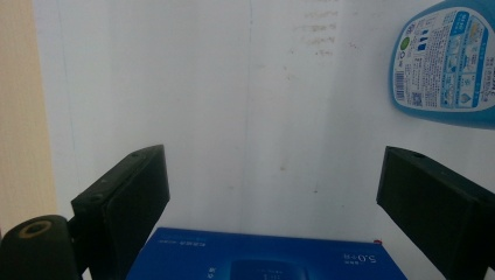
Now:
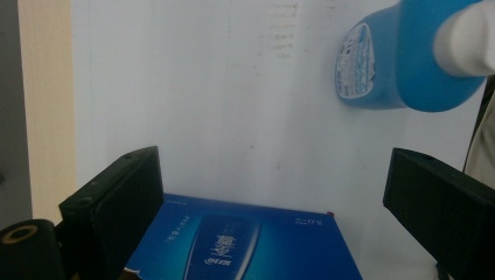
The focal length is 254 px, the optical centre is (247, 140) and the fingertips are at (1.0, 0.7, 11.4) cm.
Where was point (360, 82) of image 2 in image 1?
[456, 92]
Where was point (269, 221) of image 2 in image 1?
[312, 264]
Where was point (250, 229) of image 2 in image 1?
[295, 277]
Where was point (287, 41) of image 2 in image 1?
[327, 33]
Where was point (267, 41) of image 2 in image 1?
[302, 34]
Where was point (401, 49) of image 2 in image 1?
out of view
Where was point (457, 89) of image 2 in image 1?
out of view
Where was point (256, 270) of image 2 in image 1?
out of view
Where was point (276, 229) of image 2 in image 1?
[322, 272]
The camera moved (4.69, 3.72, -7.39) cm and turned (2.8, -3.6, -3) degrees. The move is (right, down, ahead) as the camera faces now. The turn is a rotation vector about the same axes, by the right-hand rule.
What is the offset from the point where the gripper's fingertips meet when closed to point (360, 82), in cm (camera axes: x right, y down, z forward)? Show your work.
In image 1: (456, 92)
Lens distortion: small
With the camera's turn undone = (456, 92) rotated by (-2.8, 3.6, 3) degrees = (485, 114)
Shift in x = 485 − 360 = 125 px
Pixels from centre = 485 − 247 = 238 px
Depth = (focal length × move right − pixels from centre × move ahead) / shift = (254 × 4.69 − 238 × (-7.39)) / 125 = (1191.26 − (-1758.82)) / 125 = 2950.08 / 125 = 23.6 cm
Right of the camera = (x − centre x) × depth / focal length = (360 − 247) × 23.6 / 254 = 10.5 cm
Down from the camera = (y − centre y) × depth / focal length = (82 − 140) × 23.6 / 254 = -5.4 cm
From the fingertips = (right, down, depth) − fingertips = (10.5, -5.4, 23.6) − (1.0, 0.7, 11.4) = (9.5, -6.1, 12.2) cm
Would the fingertips close on that exact spot? no
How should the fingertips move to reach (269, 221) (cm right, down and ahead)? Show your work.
In image 1: (312, 264)
Lens distortion: small
With the camera's turn undone = (312, 264) rotated by (-2.8, 3.6, 3) degrees = (324, 286)
Shift in y = 286 − 221 = 65 px
Pixels from centre = 286 − 140 = 146 px
Depth = (focal length × move down − pixels from centre × move ahead) / shift = (254 × 3.72 − 146 × (-7.39)) / 65 = (944.88 − (-1078.94)) / 65 = 2023.82 / 65 = 31.1 cm
Right of the camera = (x − centre x) × depth / focal length = (269 − 247) × 31.1 / 254 = 2.7 cm
Down from the camera = (y − centre y) × depth / focal length = (221 − 140) × 31.1 / 254 = 9.9 cm
From the fingertips = (right, down, depth) − fingertips = (2.7, 9.9, 31.1) − (1.0, 0.7, 11.4) = (1.7, 9.2, 19.7) cm
Would the fingertips close on that exact spot? no
